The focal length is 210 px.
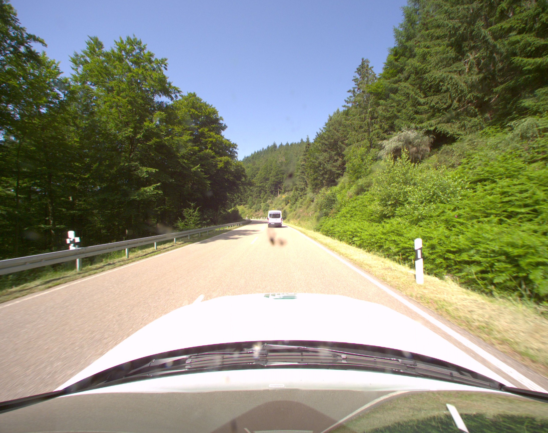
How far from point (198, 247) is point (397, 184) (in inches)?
436

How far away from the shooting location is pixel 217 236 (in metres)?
17.3

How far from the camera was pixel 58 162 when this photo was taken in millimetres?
22026

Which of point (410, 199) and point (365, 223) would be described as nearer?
point (410, 199)

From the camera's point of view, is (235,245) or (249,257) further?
(235,245)

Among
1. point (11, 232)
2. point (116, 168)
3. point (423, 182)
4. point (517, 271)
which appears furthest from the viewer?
point (116, 168)

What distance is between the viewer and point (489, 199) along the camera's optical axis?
6773mm

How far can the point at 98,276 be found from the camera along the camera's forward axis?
574cm

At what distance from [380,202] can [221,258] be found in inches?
368

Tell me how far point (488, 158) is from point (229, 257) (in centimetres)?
1209

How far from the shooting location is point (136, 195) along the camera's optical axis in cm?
2292

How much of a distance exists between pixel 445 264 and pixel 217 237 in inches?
565

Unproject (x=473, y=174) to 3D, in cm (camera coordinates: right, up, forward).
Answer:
(881, 180, 921)

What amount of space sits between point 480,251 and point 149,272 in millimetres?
8644

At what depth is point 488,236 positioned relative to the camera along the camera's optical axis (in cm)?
491

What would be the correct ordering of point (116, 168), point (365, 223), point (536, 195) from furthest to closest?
point (116, 168) > point (365, 223) > point (536, 195)

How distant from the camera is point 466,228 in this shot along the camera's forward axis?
6.25 m

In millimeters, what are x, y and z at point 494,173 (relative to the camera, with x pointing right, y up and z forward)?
(8488, 1602, 8046)

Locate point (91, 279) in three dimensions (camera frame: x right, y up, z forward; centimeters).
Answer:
(-498, -168, 547)

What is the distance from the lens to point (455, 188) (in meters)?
8.27

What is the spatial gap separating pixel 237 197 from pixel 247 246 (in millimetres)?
39221

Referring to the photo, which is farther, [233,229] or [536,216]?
[233,229]

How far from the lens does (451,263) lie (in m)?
5.90
